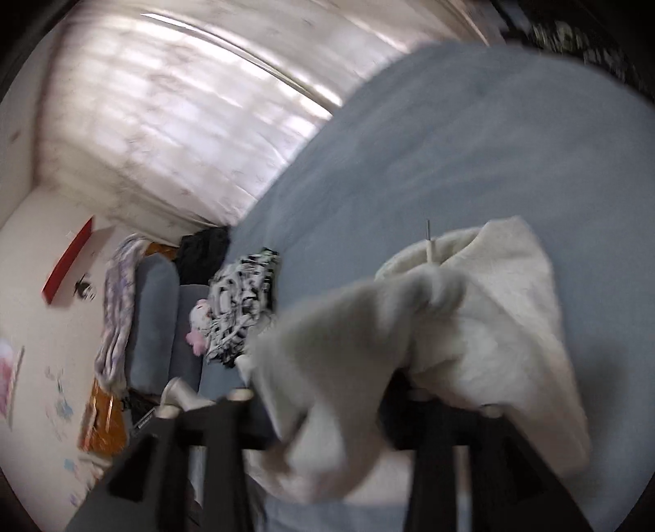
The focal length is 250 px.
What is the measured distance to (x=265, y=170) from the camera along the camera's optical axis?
4.331 ft

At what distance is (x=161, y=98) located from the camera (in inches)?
32.86

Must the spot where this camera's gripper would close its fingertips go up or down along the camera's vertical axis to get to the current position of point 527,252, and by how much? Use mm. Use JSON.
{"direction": "up", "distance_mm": 64}

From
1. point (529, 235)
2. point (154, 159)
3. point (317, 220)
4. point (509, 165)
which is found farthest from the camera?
point (154, 159)

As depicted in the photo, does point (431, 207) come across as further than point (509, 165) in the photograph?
Yes

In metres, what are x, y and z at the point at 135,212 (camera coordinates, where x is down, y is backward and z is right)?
(-0.491, -1.351, -1.392)

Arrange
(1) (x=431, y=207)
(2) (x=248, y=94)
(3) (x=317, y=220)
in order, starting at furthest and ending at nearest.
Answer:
(2) (x=248, y=94)
(3) (x=317, y=220)
(1) (x=431, y=207)

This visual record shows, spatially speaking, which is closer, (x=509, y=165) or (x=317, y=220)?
(x=509, y=165)

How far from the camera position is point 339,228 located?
0.532m

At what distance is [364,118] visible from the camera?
27.74 inches

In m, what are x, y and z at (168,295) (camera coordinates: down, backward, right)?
(0.069, -0.964, -0.728)

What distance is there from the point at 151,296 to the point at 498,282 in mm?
1153

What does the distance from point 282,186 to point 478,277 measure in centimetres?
103.0

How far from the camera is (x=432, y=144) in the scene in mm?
398

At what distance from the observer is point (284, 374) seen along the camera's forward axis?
0.082m

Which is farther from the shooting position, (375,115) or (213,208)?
(213,208)

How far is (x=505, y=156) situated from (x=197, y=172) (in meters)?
1.517

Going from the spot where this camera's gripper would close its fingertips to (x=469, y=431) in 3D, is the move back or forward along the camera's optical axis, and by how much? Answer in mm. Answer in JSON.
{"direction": "back", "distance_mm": 70}

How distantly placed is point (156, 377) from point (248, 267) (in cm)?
65.0

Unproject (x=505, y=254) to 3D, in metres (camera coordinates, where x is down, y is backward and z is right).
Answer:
(-0.026, -0.203, 0.176)

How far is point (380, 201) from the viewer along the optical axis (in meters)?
0.458

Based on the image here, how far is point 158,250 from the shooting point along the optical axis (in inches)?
62.60

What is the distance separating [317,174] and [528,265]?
725mm

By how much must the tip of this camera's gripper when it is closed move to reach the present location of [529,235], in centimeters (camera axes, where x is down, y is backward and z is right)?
(-8.3, -6.2, 20.3)

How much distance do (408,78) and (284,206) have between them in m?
0.648

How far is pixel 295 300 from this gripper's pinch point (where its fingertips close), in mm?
432

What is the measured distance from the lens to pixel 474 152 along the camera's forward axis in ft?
1.018
